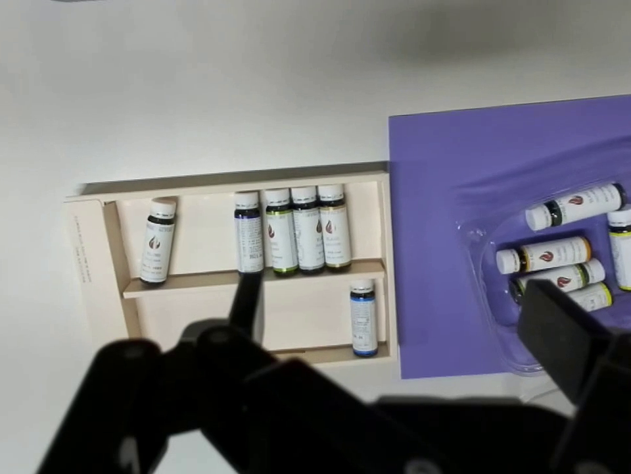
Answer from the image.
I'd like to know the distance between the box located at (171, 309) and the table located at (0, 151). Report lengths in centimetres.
21.0 cm

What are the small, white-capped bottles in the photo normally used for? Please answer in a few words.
Holding small amounts of liquid

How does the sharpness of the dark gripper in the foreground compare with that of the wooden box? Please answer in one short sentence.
The gripper appears blurrier than the wooden box.

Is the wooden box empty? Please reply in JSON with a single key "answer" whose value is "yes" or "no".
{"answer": "no"}

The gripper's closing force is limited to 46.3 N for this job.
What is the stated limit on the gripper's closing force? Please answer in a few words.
46.3 N

